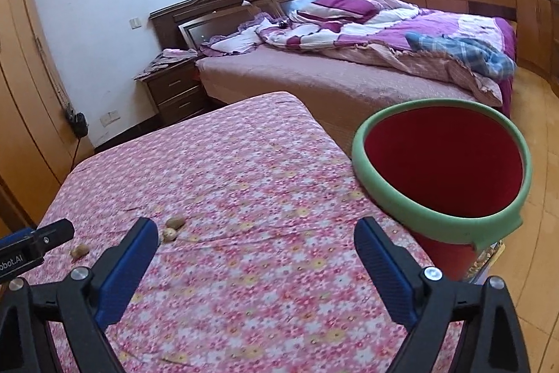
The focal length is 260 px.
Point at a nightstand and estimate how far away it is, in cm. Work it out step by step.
Pixel: (180, 97)
Endpoints: (153, 101), (200, 84)
Size in the image = √((200 − 153)² + (101 − 84)²) = 50 px
True size ≈ 39.0 cm
Distance = focal length × true size / size in the image = 260 × 39.0 / 50 = 202.8 cm
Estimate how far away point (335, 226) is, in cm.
23.4
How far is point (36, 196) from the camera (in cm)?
63.9
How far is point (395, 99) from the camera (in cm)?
67.4
